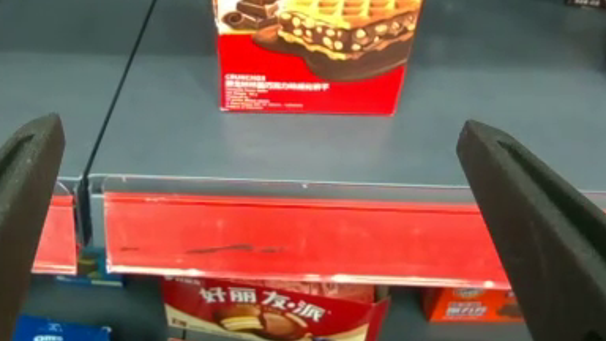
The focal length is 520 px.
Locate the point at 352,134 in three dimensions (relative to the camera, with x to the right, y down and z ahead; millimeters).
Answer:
(26, -19, 285)

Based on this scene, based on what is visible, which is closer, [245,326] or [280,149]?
[280,149]

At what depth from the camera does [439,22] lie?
1.277 feet

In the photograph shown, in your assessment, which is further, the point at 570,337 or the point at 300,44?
the point at 300,44

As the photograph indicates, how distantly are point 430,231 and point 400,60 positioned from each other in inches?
3.52

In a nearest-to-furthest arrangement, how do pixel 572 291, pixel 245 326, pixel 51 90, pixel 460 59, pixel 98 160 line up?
pixel 572 291 → pixel 98 160 → pixel 51 90 → pixel 460 59 → pixel 245 326

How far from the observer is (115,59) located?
1.084 ft

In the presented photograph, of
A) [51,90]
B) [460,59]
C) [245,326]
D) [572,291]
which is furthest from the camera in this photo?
[245,326]

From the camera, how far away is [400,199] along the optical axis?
10.14 inches

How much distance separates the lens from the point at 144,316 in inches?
25.25

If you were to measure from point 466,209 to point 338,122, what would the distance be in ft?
0.27

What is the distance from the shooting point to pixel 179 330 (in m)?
0.64

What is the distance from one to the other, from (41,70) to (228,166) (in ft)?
0.52

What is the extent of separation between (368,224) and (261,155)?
0.06m

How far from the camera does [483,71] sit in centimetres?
34.2

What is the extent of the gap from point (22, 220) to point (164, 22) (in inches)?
12.15

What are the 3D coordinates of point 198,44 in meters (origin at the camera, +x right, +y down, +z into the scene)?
(-0.073, -0.087, 0.350)

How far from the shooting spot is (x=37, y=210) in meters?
0.10

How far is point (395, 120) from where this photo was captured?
298 millimetres

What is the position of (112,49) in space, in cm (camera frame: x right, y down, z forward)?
(-13.1, -8.3, 33.9)

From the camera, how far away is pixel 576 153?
286mm

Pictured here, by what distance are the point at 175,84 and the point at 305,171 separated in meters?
0.11

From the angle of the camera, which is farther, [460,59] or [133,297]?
[133,297]
